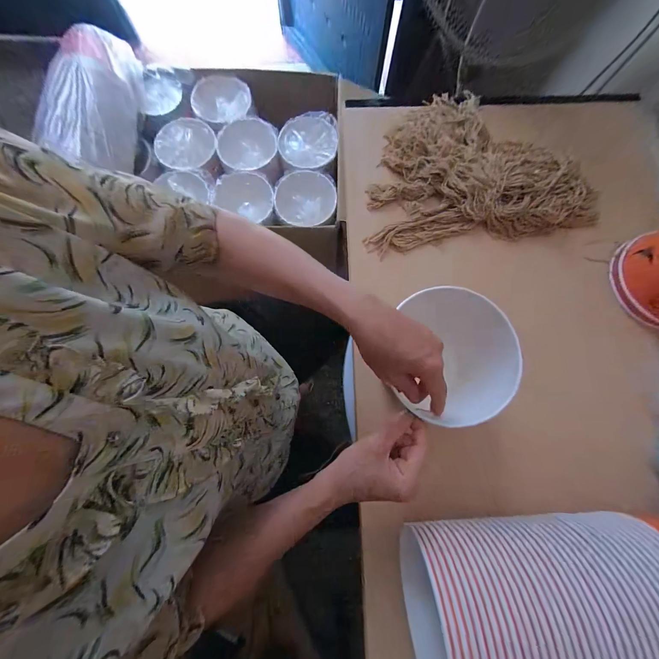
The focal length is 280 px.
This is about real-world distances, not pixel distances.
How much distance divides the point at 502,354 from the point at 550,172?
39.7 centimetres

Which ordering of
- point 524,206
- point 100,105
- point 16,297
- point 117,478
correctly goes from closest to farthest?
point 16,297, point 117,478, point 524,206, point 100,105

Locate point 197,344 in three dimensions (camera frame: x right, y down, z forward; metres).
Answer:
(-0.119, 0.014, 0.257)

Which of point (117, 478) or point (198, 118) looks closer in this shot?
point (117, 478)

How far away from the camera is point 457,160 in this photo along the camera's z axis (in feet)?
1.64

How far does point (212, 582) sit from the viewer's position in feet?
1.04

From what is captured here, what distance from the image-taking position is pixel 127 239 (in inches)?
9.09

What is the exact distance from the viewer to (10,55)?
2.899 feet

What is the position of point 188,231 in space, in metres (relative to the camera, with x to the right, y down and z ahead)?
(-0.141, -0.098, 0.281)

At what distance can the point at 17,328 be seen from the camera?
0.15 metres

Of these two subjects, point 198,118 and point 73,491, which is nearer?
point 73,491

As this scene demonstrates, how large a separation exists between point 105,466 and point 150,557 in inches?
3.18

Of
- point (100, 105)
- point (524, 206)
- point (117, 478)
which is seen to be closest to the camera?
point (117, 478)

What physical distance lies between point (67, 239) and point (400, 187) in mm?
482

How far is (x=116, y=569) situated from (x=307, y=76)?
1.10 meters

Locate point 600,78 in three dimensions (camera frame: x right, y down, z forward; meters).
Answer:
(0.651, -0.604, 0.679)

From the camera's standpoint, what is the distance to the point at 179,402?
9.34 inches

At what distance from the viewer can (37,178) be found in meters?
0.18

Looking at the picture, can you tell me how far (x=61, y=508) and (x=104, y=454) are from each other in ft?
0.11

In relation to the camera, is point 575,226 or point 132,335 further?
point 575,226

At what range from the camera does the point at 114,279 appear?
0.711 ft

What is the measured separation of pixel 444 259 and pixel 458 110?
0.32m

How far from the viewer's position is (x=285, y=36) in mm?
1580
